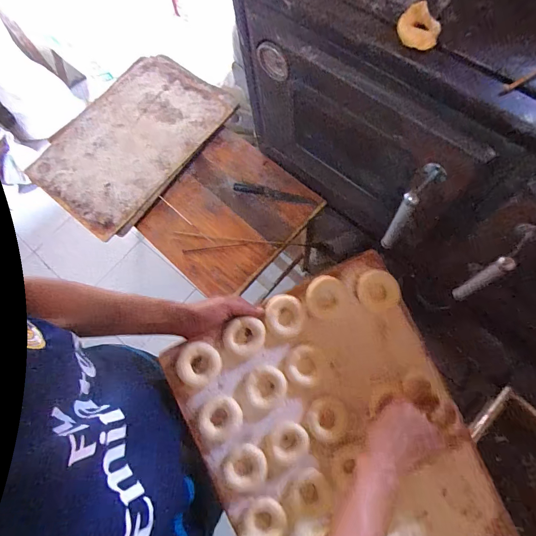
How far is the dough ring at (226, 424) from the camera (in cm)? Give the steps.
Edges: (220, 395), (220, 441)
True size ≈ 7.2 cm
Apparent size = 441 - 395 = 46 px
Focal length ≈ 360 px
Depth = focal length × true size / apparent size = 360 × 7.2 / 46 = 56.3 cm
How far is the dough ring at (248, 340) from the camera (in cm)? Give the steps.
Edges: (222, 337), (265, 337)
True size ≈ 7.0 cm
Apparent size = 265 - 222 = 43 px
Depth = focal length × true size / apparent size = 360 × 7.0 / 43 = 58.6 cm
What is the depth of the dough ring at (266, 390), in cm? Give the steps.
Edges: (266, 364), (266, 409)
True size ≈ 7.2 cm
Apparent size = 409 - 364 = 45 px
Depth = focal length × true size / apparent size = 360 × 7.2 / 45 = 57.6 cm
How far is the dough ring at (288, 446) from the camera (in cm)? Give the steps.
Edges: (288, 421), (288, 465)
True size ≈ 7.0 cm
Apparent size = 465 - 421 = 44 px
Depth = focal length × true size / apparent size = 360 × 7.0 / 44 = 57.3 cm
